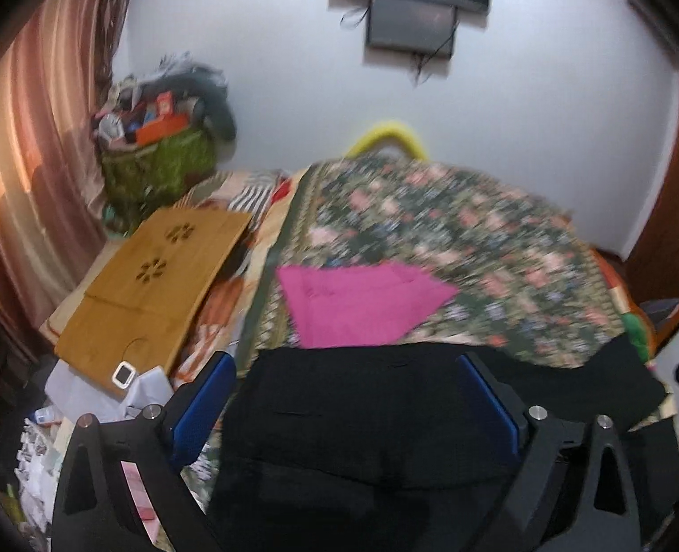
The point at (126,208) and the point at (397,220): which one is nearer to the camera? Comparing the point at (126,208) with the point at (397,220), the nearer to the camera is the point at (397,220).
Find out if the point at (207,123) is farther than 30 inches from the camera
(yes/no) yes
What distance separates the point at (397,220) from the point at (126,208)? The segment joining the point at (397,220) and the point at (126,208) has a length of 60.7 inches.
Of the point at (215,222) and the point at (250,301), which is a longer way from the camera? For the point at (215,222) versus the point at (250,301), the deeper object is the point at (215,222).
Check if the point at (536,248) is closer to camera than the point at (568,297). (yes/no) no
how far the point at (215,222) from the point at (207,123) Measured point to point, the point at (215,222) and the point at (207,123) are 37.6 inches apart.
Find the real distance, not the image one, between the point at (536,248) and the point at (250,301). The distance of the point at (536,248) from the point at (250,301) is about 23.5 inches.
